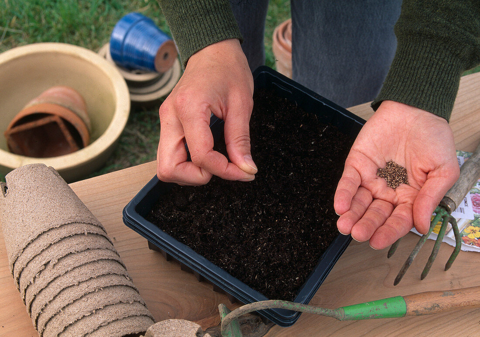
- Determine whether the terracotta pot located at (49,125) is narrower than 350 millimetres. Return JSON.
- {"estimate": true}
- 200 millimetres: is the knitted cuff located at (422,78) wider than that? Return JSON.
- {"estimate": false}
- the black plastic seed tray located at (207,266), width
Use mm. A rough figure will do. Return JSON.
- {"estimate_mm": 235}
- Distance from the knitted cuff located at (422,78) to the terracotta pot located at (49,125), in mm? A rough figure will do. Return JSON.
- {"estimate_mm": 687}
